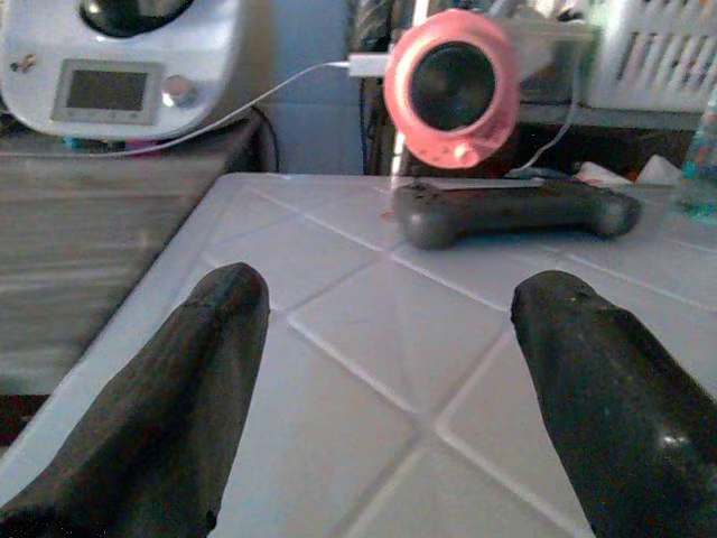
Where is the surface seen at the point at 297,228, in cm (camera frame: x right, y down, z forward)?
(-4.7, -2.8, 34.5)

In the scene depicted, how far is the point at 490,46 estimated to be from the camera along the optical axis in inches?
15.89

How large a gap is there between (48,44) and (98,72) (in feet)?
0.217

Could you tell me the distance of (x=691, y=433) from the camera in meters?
0.056

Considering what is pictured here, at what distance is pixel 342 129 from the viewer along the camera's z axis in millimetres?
701

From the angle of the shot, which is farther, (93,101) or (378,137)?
(378,137)

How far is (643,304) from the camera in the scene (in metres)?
0.279

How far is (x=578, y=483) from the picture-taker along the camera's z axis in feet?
0.248

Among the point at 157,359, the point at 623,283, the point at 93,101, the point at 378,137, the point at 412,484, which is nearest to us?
the point at 157,359

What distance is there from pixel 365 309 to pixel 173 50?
43.8 centimetres

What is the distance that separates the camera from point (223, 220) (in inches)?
13.78

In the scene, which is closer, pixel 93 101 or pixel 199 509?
pixel 199 509

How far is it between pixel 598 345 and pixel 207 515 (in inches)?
2.60

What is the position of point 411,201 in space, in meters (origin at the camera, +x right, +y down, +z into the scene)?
(0.038, -0.046, 0.328)

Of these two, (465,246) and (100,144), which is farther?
(100,144)

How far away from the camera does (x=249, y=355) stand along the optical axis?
0.281 feet

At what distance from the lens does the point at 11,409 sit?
207mm

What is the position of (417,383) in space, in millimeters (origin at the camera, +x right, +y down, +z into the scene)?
(26, 54, 206)

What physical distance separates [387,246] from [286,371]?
14.6 centimetres

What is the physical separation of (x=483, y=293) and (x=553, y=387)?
0.202 meters

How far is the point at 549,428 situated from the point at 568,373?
1.5 cm

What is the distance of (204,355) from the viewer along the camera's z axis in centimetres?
6.7

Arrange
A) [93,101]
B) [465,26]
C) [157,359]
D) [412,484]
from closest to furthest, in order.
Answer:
1. [157,359]
2. [412,484]
3. [465,26]
4. [93,101]
